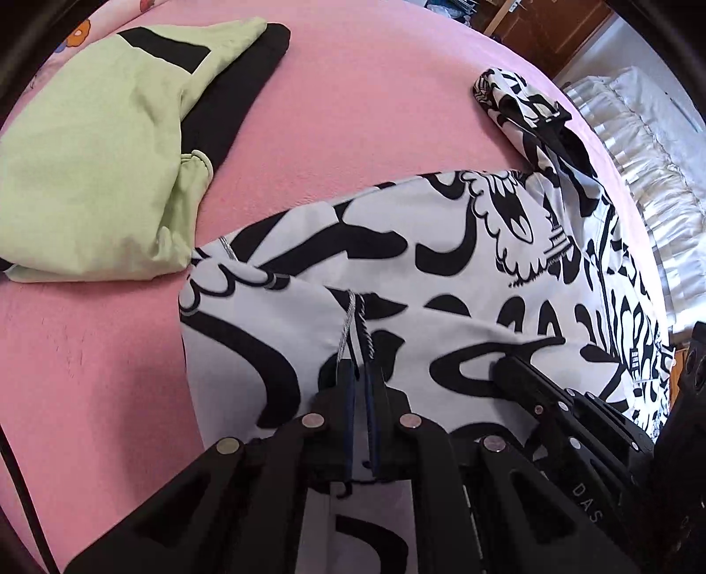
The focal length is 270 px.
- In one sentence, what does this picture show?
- A black gripper is over a black and white patterned cloth on a pink surface, with a folded light green and black cloth nearby.
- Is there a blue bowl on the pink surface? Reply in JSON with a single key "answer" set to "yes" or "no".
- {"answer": "no"}
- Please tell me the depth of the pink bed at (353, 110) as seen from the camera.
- That's 17.1 cm.
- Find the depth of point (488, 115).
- Looks like 23.2 cm.
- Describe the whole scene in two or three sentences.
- A wide-angle view looks down on a pink, fabric-covered surface that looks like a bed. A white cloth with bold black shapes is spread across it beneath a black two-fingered gripper, and a folded light green and black cloth lies at the left. Ruffled white fabric is visible at the right, with something brown and wooden-looking at the top.
